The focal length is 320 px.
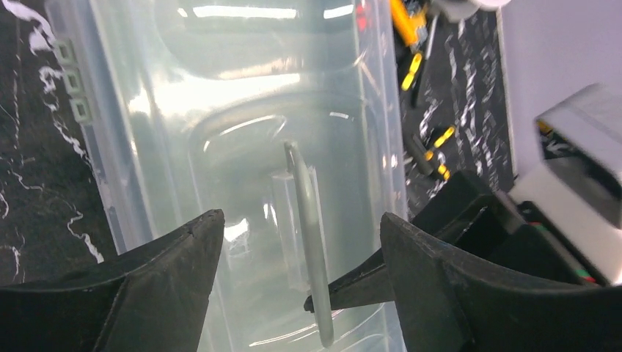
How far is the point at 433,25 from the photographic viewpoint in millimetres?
519

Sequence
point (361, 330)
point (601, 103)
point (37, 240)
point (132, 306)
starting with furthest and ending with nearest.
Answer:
1. point (37, 240)
2. point (361, 330)
3. point (601, 103)
4. point (132, 306)

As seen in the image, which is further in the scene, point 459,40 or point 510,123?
point 510,123

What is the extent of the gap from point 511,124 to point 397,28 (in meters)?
0.37

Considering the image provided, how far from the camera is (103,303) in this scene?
0.200ft

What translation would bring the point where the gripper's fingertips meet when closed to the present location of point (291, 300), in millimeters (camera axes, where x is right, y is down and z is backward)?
(-7, 68, -75)

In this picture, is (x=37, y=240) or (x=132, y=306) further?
(x=37, y=240)

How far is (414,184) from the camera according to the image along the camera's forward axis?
1.815ft

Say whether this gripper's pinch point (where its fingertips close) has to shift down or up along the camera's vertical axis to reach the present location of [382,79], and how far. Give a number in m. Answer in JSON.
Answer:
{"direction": "up", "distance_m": 0.089}

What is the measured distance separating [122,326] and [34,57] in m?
0.34

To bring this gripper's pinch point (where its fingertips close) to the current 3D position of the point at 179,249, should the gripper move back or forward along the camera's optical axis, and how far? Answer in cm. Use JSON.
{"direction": "back", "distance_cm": 5.2}

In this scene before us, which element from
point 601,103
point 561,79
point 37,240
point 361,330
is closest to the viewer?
point 601,103

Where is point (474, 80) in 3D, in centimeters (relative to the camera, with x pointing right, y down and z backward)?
(32.0, -18.7, -59.3)

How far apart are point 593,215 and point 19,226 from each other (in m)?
0.44

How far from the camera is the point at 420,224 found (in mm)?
174

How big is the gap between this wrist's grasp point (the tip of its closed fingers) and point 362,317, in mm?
147

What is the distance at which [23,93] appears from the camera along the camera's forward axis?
0.964 feet

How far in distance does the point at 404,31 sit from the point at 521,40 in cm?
33.8

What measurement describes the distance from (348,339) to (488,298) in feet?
0.71

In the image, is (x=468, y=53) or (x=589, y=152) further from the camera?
(x=468, y=53)

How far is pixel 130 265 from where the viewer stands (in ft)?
0.27

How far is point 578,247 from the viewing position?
13.1 centimetres

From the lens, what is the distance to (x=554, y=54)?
1.974 feet

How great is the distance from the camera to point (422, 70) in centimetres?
52.6

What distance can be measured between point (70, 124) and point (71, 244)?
0.409ft

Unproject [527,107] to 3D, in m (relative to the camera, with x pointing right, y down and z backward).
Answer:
(0.478, -0.155, -0.675)

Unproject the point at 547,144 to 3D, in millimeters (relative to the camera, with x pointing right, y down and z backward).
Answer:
(102, -15, -132)
